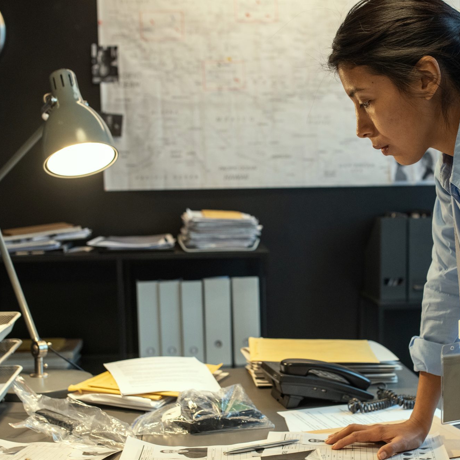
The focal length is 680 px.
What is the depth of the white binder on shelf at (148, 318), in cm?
292.6
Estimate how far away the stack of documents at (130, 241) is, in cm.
295.7
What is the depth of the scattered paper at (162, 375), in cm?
144.1
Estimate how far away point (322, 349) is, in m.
1.577
